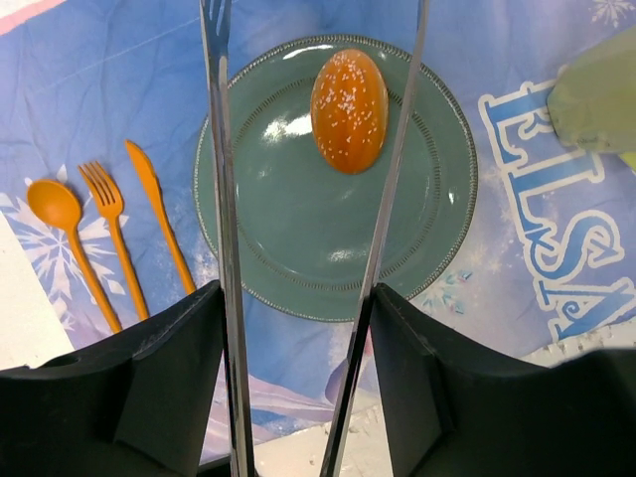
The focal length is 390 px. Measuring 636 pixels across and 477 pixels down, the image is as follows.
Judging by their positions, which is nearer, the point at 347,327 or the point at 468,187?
the point at 468,187

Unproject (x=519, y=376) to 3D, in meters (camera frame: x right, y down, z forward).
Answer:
(0.022, 0.014, 0.042)

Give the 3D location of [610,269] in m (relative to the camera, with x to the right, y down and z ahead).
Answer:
(0.250, 0.021, 0.324)

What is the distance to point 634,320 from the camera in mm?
332

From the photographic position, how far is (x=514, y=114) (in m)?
0.302

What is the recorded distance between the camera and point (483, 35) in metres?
0.291

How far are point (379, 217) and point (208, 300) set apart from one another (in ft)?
0.697

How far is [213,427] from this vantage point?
36.1cm

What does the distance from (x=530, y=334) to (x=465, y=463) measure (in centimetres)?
32.1

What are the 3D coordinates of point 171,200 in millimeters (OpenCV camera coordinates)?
(-119, -37, 323)

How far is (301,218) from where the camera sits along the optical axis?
0.318 m

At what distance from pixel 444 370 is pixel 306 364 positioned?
295 millimetres

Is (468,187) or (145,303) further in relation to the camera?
(145,303)

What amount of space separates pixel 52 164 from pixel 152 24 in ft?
0.465

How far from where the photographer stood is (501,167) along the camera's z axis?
0.309m

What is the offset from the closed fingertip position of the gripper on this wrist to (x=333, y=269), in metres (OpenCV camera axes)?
(0.022, 0.004, 0.175)

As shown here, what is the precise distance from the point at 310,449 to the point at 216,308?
29.2 cm

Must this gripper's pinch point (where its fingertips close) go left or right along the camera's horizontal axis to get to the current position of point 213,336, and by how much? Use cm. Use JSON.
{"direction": "left", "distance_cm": 2.8}

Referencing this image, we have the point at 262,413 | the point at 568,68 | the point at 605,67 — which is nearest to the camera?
the point at 605,67

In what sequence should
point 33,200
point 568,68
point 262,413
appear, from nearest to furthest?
point 568,68 → point 33,200 → point 262,413

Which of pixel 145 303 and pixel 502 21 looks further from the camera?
pixel 145 303

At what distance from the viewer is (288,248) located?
1.060ft

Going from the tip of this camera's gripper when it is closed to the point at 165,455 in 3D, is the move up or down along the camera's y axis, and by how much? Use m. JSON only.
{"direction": "down", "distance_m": 0.033}

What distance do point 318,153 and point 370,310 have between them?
0.606ft

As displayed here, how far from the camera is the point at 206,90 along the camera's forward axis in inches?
12.04

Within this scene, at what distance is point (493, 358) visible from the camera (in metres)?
0.076

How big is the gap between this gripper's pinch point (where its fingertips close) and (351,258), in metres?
0.177
